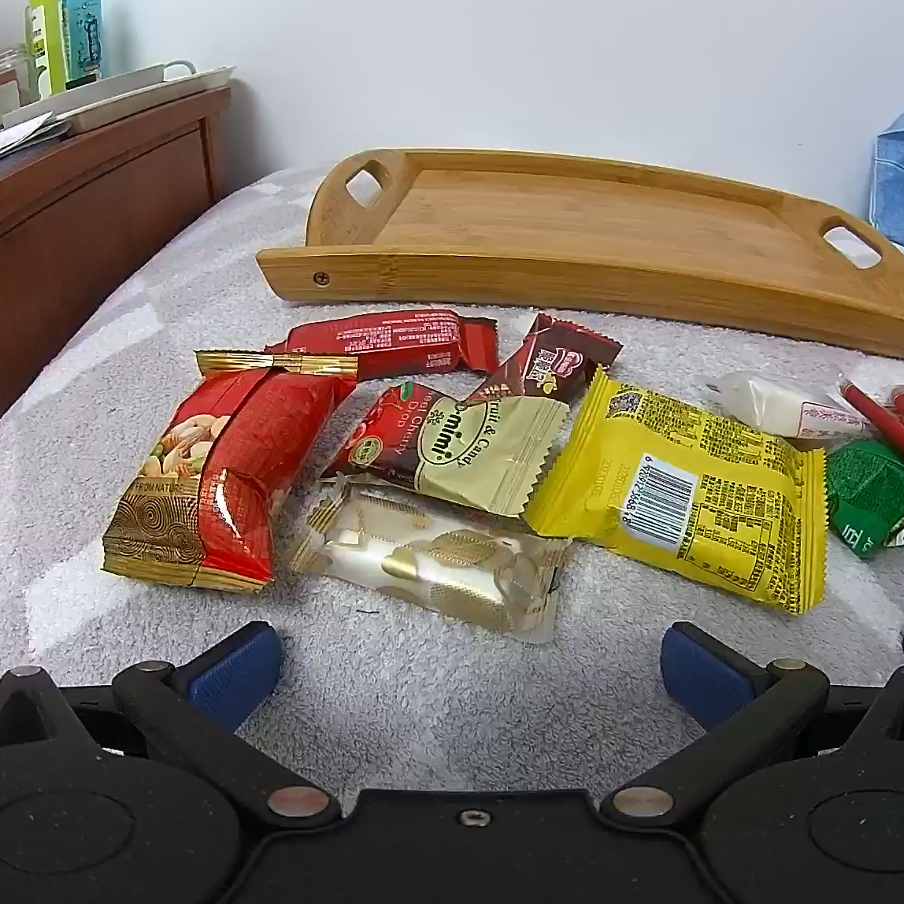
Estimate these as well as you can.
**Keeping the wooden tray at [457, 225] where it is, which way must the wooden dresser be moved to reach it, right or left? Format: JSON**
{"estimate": "right"}

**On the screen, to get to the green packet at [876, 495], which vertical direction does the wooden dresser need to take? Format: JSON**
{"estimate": "down"}

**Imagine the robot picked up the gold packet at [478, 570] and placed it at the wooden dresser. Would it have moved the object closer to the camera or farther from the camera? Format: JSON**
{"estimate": "farther"}

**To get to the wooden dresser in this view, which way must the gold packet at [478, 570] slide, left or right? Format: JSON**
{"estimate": "left"}

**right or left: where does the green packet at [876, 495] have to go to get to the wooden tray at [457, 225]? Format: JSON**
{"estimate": "left"}

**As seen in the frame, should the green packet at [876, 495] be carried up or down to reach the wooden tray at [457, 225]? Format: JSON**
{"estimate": "up"}

